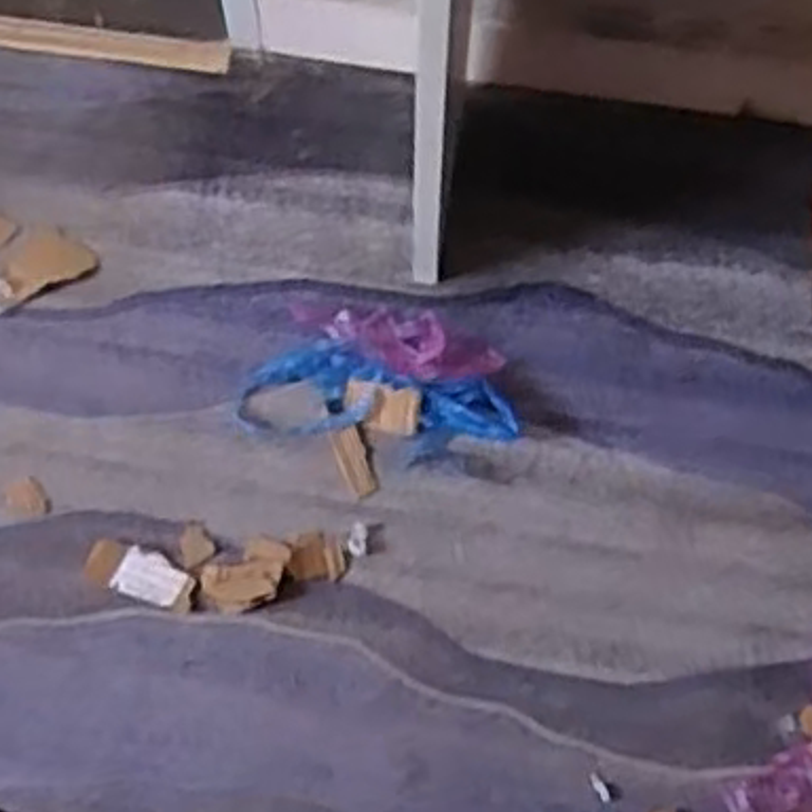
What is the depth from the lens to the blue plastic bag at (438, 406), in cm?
139.5
